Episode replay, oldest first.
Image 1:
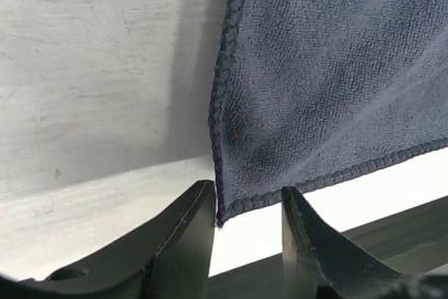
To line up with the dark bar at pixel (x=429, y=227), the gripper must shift right.
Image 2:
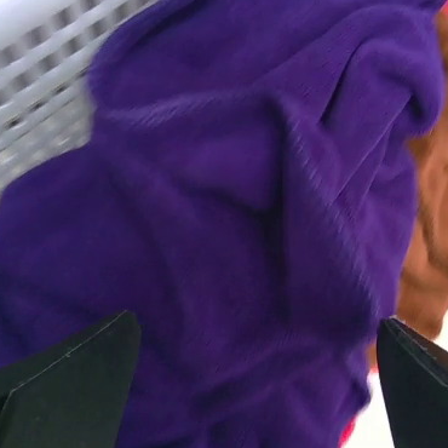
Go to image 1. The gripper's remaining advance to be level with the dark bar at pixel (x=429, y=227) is 0.082 m.
